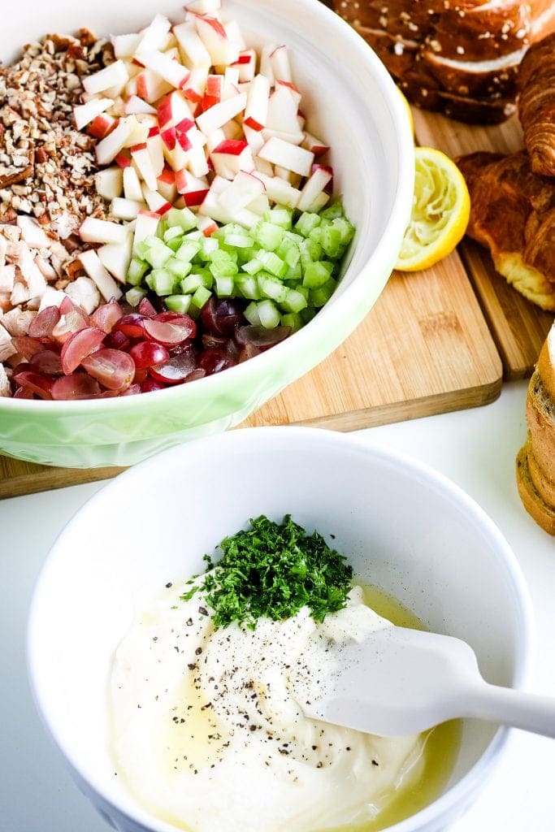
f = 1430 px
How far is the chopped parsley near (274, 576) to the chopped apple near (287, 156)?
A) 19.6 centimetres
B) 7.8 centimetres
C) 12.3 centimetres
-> A) 19.6 centimetres
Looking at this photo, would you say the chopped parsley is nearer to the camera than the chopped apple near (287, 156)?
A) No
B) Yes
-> B) Yes
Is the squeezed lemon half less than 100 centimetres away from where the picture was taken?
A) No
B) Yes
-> B) Yes
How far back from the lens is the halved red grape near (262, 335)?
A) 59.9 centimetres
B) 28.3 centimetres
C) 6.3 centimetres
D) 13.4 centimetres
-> A) 59.9 centimetres
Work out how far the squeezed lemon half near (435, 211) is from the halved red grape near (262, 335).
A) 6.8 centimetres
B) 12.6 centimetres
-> B) 12.6 centimetres
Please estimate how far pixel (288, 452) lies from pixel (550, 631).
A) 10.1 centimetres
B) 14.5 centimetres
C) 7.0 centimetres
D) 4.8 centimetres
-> B) 14.5 centimetres
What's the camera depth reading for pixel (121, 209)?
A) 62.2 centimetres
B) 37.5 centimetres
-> A) 62.2 centimetres
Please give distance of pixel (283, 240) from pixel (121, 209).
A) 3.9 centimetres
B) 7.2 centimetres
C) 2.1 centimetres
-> B) 7.2 centimetres
